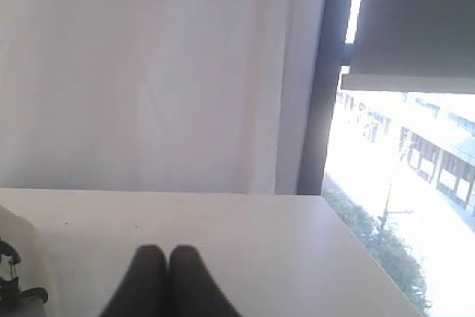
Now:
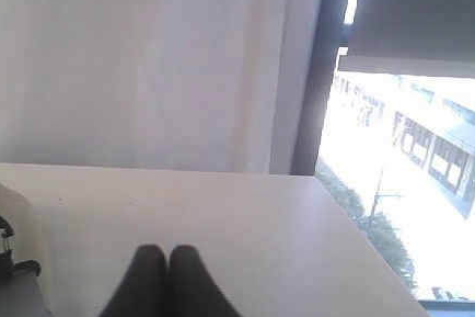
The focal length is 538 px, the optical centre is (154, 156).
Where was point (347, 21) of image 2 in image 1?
[349, 40]
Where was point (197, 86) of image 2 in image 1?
[201, 107]
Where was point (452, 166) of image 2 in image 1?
[461, 180]
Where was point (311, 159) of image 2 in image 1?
[317, 178]
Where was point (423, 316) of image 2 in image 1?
out of view
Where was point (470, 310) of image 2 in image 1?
out of view
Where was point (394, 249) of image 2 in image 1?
[406, 267]
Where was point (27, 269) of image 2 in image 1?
[35, 296]
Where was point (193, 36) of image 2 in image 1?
[195, 59]
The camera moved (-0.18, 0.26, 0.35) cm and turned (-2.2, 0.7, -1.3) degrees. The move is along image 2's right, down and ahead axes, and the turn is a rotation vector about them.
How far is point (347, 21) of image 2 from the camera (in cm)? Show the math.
Match in image 1: (349, 40)
Lens distortion: small
Corrected for the turn = (349, 40) rotated by (2.2, -0.7, 1.3) degrees = (346, 23)
Disparity in y = 23 - 21 = 2 px, too small to triangulate
Depth ≈ 103.7 cm
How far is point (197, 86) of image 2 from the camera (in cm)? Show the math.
Match in image 1: (201, 107)
Lens distortion: small
Corrected for the turn = (201, 107) rotated by (2.2, -0.7, 1.3) degrees = (196, 87)
Disparity in x = 196 - 197 = -1 px, too small to triangulate
Depth ≈ 78.5 cm
